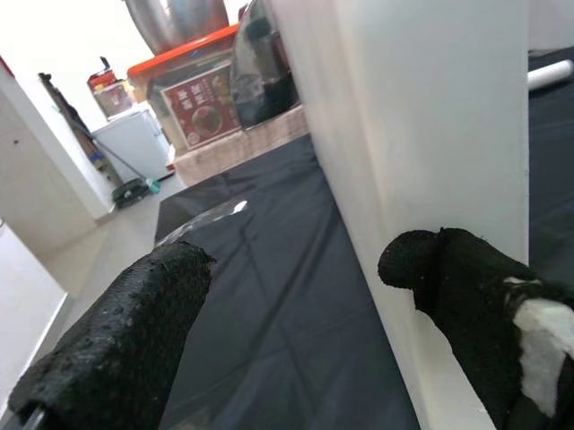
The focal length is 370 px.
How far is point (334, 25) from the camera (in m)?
0.08
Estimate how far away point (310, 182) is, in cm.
55.7
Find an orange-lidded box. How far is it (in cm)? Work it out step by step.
Location: (193, 94)
Endpoints: (181, 46), (218, 138)
Apparent span = sqrt((218 - 181)^2 + (138 - 46)^2) = 99 px
Actual span: about 26.4 cm
Depth = focal length * actual span / apparent span = 370 * 26.4 / 99 = 98.7 cm
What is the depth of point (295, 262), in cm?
38.8
